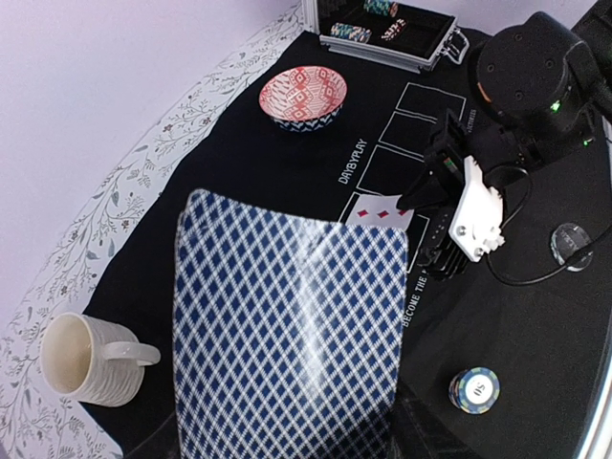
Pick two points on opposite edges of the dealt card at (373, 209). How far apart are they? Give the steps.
True span ≈ 7.1 cm
Edges: (352, 207), (413, 214)
Span in pixels = √((413 − 352)² + (214 − 207)²) = 61 px
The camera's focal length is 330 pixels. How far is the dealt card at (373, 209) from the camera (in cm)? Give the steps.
Depth = focal length × true span / span in pixels = 330 × 7.1 / 61 = 38.4 cm
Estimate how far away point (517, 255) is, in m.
0.310
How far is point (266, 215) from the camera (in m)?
0.073
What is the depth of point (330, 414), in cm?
6.9
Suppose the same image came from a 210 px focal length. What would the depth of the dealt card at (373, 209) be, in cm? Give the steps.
Depth = focal length × true span / span in pixels = 210 × 7.1 / 61 = 24.4 cm
